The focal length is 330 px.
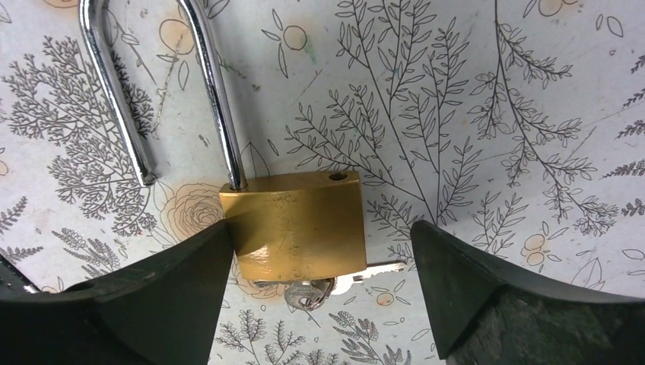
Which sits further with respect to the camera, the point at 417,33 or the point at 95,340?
the point at 417,33

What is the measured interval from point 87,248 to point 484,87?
19.3 centimetres

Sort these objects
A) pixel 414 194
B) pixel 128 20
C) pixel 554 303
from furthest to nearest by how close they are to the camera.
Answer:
1. pixel 414 194
2. pixel 128 20
3. pixel 554 303

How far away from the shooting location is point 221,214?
15.0 centimetres

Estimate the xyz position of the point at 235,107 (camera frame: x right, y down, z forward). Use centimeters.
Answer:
(-3.5, -3.1, 12.8)

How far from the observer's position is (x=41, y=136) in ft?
0.440

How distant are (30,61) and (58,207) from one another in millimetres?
65

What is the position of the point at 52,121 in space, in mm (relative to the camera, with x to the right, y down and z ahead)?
(-110, -26, 131)

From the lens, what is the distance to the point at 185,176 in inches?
5.57

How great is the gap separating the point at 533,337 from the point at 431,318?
0.065 meters

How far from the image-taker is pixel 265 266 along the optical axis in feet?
0.473

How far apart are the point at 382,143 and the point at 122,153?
10.8 cm

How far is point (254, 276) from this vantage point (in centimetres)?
14.7

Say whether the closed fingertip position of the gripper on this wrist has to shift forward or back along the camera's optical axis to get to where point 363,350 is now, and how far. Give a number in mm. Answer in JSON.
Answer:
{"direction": "forward", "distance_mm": 42}

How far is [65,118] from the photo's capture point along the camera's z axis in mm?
130

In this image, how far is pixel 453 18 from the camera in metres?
0.112

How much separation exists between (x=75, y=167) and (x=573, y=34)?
0.202 m

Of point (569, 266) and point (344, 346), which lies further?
point (344, 346)

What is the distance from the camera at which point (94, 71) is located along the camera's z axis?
122 millimetres

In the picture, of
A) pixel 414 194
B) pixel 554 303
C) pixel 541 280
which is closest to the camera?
pixel 554 303

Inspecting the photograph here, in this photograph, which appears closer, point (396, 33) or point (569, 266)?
point (396, 33)

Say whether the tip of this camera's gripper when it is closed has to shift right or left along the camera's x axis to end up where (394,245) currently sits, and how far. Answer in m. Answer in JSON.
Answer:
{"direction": "right", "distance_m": 0.034}

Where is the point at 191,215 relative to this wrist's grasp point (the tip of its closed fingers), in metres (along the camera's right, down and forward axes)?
(-0.061, -0.005, 0.001)

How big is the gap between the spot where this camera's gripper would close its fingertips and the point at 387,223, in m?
0.029

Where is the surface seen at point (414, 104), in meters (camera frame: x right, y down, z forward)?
(0.034, -0.031, 0.126)

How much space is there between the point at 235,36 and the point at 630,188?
174 millimetres

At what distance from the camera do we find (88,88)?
12.5cm
